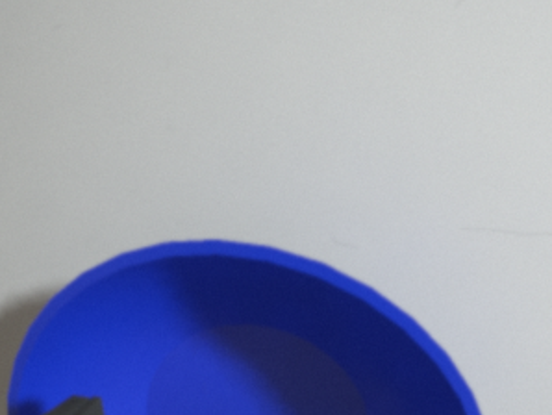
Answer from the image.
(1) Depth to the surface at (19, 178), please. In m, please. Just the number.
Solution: 0.151
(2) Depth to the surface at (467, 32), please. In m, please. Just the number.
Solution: 0.126
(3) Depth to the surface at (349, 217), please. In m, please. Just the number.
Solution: 0.137
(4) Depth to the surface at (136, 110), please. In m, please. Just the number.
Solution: 0.142
